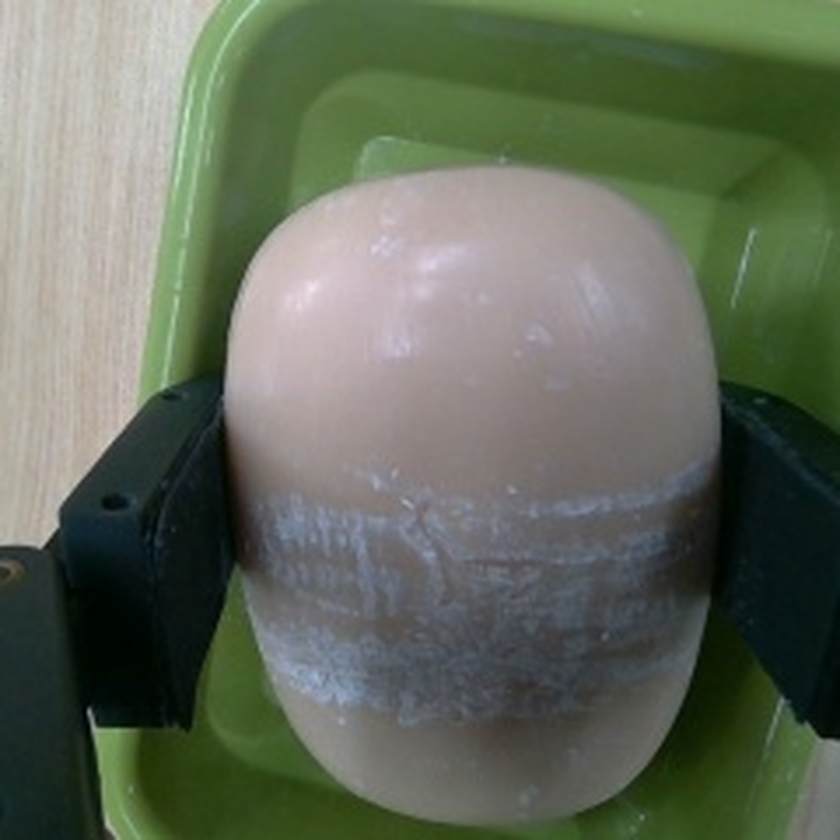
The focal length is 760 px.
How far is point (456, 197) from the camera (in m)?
0.07
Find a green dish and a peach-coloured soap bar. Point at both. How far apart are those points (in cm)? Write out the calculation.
Green dish: pixel (785, 120), depth ≈ 9.1 cm
Peach-coloured soap bar: pixel (474, 411), depth ≈ 6.7 cm
Gap in the image plane ≈ 5.4 cm
Depth gap = 9.1 - 6.7 = 2.4 cm
Straight-line distance = √(gap in the image plane² + depth gap²) = √(5.4² + 2.4²) = 5.9 cm
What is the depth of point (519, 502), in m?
0.07
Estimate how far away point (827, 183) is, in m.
0.10
